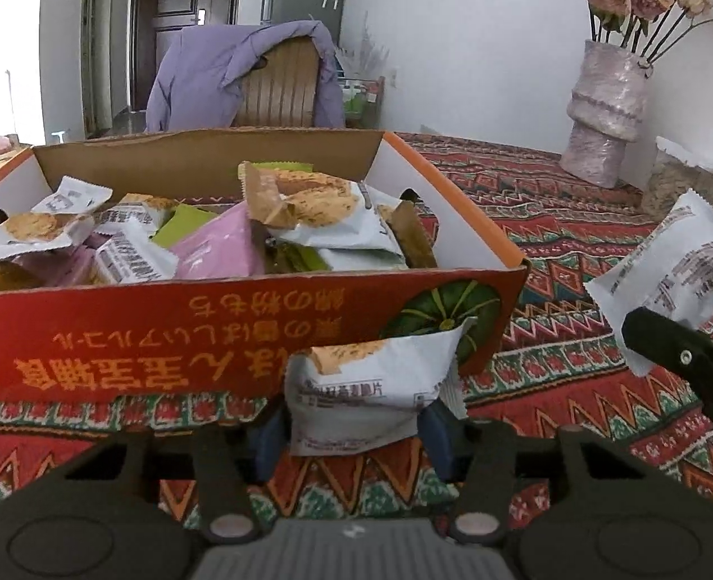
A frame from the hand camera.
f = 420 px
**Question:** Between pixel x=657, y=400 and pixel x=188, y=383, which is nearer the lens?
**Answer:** pixel x=188, y=383

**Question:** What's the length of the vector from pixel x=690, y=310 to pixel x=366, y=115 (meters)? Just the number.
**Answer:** 2.057

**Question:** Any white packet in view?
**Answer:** yes

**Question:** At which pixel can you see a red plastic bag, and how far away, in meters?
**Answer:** not in frame

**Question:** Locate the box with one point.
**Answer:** x=201, y=330

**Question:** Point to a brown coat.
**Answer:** not visible

